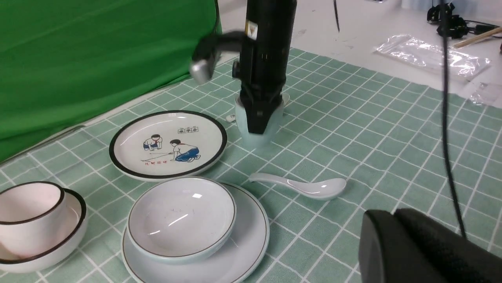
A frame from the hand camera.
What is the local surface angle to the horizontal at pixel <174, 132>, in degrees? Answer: 1
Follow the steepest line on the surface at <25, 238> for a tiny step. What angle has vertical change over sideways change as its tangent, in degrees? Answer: 89
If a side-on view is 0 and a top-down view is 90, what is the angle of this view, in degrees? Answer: 36
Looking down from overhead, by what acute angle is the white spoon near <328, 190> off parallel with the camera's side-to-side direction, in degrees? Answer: 13
